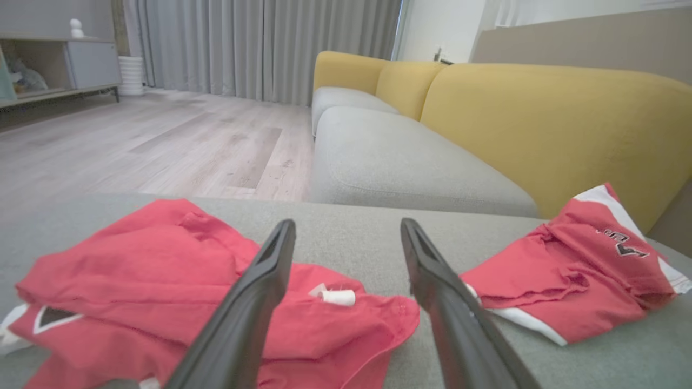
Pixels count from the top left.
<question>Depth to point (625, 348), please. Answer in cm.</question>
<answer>22.0 cm</answer>
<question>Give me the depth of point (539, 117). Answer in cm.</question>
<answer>75.9 cm</answer>
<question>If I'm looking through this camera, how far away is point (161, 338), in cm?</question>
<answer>13.1 cm</answer>
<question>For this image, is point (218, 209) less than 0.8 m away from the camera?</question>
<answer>yes</answer>
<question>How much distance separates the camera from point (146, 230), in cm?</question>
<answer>18.2 cm</answer>
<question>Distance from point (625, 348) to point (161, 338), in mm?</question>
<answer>359 mm</answer>
